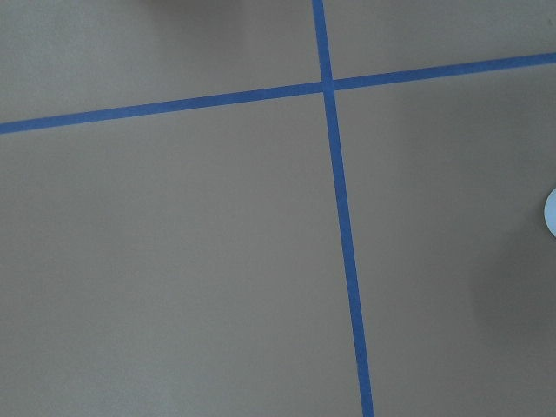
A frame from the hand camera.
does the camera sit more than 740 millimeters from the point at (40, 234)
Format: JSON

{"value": false}

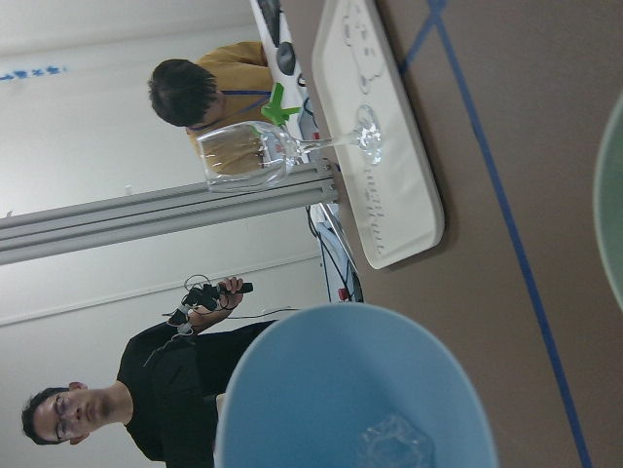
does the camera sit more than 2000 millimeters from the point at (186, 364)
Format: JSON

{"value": false}

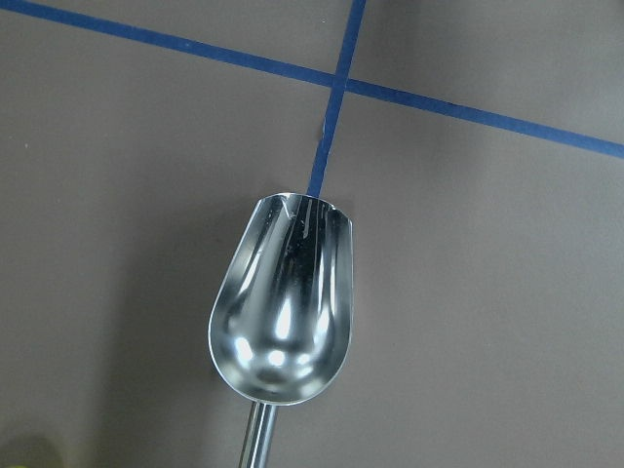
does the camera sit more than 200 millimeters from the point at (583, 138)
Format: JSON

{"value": true}

